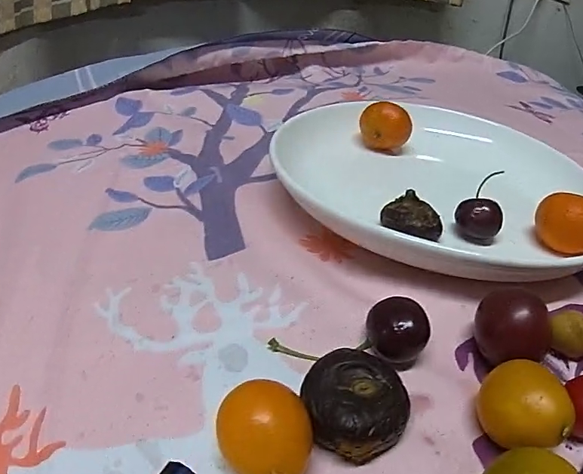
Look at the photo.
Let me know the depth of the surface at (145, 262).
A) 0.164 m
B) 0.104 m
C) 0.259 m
C

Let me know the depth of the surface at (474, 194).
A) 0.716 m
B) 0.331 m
B

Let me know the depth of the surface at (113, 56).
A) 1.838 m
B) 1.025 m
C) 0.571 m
B

